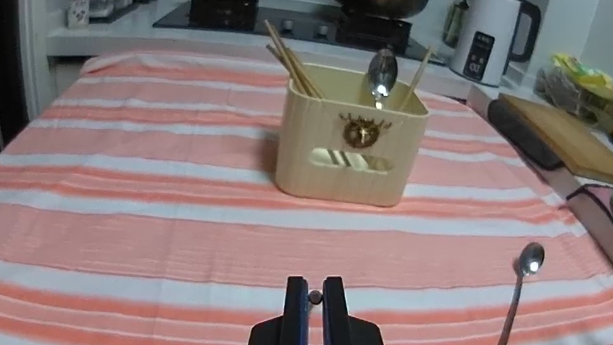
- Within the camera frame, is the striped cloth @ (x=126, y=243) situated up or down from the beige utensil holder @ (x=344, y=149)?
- Down.
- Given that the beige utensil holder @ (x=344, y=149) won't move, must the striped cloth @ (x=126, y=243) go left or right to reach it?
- Right.
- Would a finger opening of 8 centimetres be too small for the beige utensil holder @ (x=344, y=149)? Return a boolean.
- True
